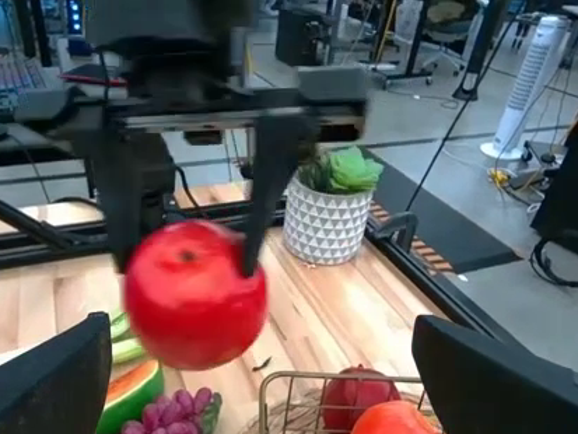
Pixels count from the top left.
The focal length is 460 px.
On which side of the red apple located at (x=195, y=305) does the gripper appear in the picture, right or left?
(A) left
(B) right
B
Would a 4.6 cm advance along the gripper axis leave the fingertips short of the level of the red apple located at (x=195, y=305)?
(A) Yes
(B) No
A
